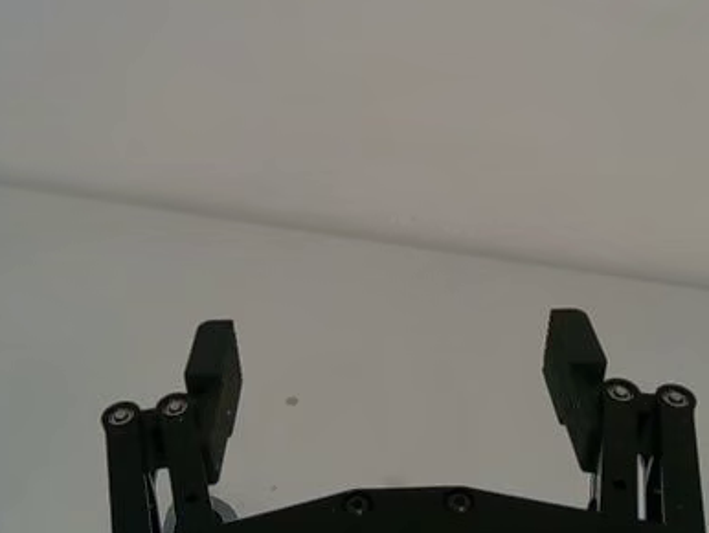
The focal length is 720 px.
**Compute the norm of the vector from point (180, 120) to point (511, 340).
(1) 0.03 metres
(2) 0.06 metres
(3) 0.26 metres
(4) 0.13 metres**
3

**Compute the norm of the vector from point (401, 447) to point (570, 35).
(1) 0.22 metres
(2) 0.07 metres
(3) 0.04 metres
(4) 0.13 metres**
1

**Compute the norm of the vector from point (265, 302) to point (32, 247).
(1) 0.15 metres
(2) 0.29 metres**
1

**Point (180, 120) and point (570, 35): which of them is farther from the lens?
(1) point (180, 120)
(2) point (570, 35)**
1

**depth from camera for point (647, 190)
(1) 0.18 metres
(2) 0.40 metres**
2

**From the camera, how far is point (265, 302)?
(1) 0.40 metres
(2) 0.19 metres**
1

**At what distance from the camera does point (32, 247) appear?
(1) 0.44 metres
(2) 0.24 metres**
1

